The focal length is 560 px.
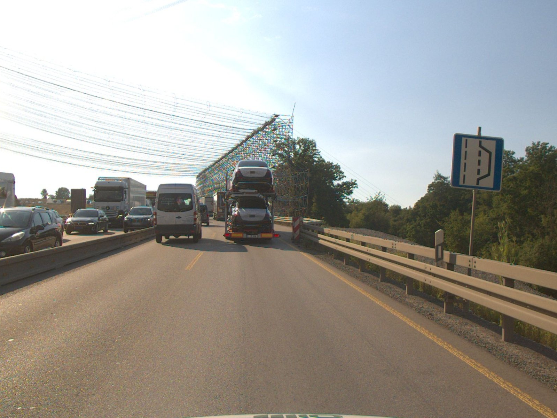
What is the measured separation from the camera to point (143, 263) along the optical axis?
1621 centimetres

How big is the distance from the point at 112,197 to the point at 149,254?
92.2 feet

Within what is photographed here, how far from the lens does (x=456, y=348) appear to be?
638cm

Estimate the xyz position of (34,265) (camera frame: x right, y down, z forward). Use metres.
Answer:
(-5.62, 1.24, 12.85)

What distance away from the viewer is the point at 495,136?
849 centimetres

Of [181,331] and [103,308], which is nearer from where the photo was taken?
[181,331]

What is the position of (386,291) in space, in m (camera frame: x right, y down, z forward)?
(2.15, 1.55, 11.17)

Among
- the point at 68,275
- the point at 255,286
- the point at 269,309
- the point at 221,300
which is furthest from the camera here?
the point at 68,275

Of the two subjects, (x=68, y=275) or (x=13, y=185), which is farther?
(x=13, y=185)

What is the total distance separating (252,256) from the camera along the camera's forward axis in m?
18.9

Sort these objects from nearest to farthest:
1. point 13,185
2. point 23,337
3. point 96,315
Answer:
point 23,337 → point 96,315 → point 13,185

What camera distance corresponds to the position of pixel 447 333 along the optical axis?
23.7 feet

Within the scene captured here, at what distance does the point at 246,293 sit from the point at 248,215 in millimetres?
14911

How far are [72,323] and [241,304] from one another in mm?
2691

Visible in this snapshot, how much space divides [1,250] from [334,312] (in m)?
9.99

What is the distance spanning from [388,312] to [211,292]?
3557mm

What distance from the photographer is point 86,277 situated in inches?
504

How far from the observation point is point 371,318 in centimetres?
822

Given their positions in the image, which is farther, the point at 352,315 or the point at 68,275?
the point at 68,275

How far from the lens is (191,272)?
45.9 ft

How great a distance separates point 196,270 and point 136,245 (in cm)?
1077

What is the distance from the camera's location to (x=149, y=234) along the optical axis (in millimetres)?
30302

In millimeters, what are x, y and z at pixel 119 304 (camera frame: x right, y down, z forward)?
(-2624, 1500, 9250)
